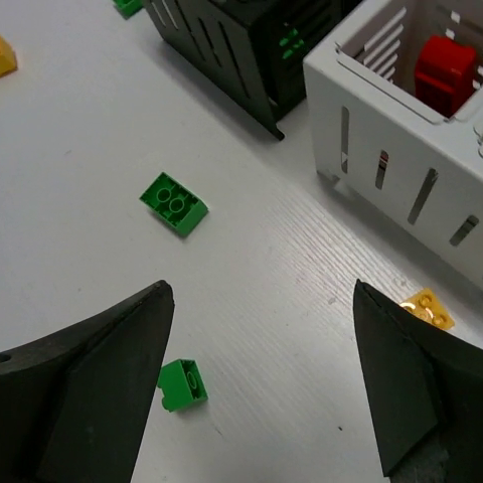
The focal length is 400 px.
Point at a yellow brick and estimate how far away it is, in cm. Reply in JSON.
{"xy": [425, 306], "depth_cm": 27.5}
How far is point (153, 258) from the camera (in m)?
0.343
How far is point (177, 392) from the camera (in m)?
0.276
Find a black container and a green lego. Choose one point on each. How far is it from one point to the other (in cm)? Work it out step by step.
Black container: pixel (251, 45), depth ~ 25.0 cm
Green lego: pixel (165, 196), depth ~ 34.3 cm
Offset across the image ~ 11.7 cm
Depth offset = 34.3 - 25.0 = 9.3 cm
Distance = sqrt(offset across the image**2 + depth offset**2) = sqrt(11.7**2 + 9.3**2) = 14.9 cm
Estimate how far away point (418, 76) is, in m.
0.256
